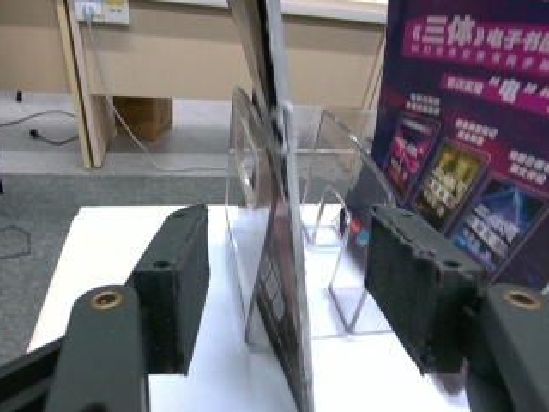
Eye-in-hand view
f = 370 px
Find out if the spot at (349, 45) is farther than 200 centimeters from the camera no
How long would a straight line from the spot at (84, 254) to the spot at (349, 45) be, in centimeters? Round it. About 144 centimeters, straight-line.
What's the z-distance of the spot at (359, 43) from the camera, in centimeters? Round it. That's 150 centimeters.
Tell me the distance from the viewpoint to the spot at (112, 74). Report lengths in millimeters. 1365 millimeters or so.
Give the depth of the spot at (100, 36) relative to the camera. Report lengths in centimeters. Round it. Close to 127 centimeters.
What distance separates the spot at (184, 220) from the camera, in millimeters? It's 93 millimeters away.
